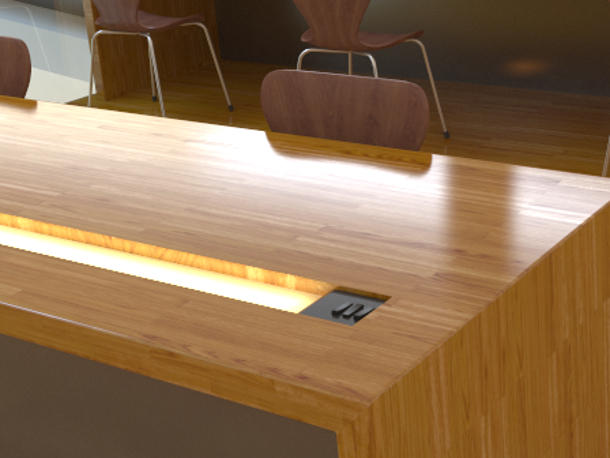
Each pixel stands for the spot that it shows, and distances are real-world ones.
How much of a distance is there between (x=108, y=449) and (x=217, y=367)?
0.95 feet

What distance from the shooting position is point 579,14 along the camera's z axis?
4.37 meters

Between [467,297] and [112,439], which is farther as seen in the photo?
[112,439]

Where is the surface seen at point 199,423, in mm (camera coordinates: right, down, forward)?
(-129, 238, 1528)

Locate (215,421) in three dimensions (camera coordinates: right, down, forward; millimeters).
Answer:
(-107, 233, 1507)

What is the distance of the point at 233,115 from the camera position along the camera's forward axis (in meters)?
4.65

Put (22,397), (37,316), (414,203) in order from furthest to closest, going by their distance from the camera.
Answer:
(414,203) → (22,397) → (37,316)

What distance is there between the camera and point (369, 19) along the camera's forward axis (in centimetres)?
496

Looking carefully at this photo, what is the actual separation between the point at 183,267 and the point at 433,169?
48 cm

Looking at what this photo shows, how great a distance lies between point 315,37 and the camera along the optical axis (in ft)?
12.8

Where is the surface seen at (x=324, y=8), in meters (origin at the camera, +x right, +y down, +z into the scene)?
(0.06, -0.70, 3.82)

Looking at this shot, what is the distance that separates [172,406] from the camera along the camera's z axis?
155cm

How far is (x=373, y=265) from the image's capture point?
167 centimetres

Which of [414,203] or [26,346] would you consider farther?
[414,203]

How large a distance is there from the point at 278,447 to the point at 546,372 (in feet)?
1.46

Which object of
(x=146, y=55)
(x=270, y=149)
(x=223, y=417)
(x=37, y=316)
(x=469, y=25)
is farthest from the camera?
(x=146, y=55)

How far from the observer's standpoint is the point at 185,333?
153 cm

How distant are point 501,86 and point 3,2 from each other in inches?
77.2

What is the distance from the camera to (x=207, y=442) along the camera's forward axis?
153 centimetres

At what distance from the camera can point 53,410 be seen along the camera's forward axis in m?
1.71

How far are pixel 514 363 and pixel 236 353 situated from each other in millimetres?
386

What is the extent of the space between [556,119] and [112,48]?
1.88 m
